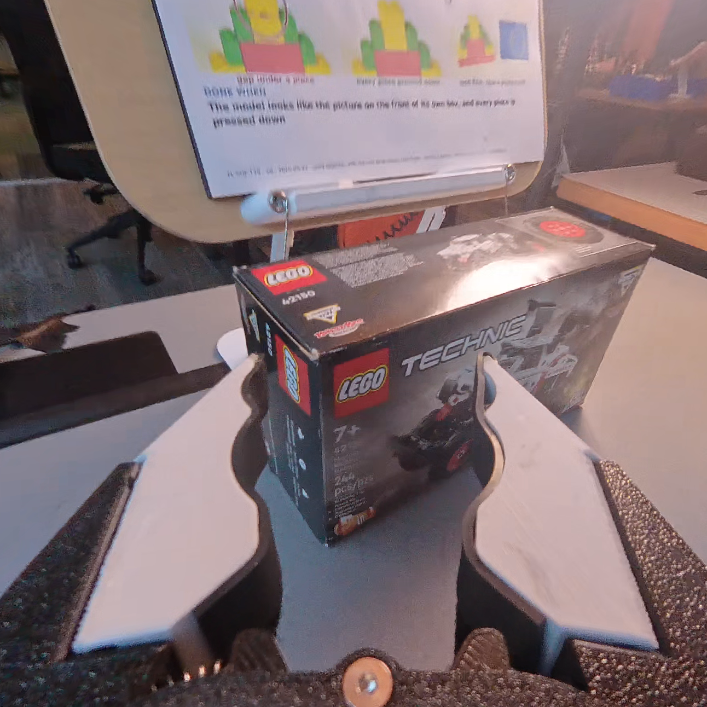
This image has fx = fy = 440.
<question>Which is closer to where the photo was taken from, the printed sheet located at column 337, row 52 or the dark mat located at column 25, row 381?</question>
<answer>printed sheet</answer>
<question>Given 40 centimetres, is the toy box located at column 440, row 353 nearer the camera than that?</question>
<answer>Yep</answer>
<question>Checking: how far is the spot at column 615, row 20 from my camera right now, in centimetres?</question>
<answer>71</answer>
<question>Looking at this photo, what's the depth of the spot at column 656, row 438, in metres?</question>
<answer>0.34</answer>
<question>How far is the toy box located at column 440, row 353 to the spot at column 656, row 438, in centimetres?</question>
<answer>25</answer>
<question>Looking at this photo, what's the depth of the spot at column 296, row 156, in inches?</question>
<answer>11</answer>
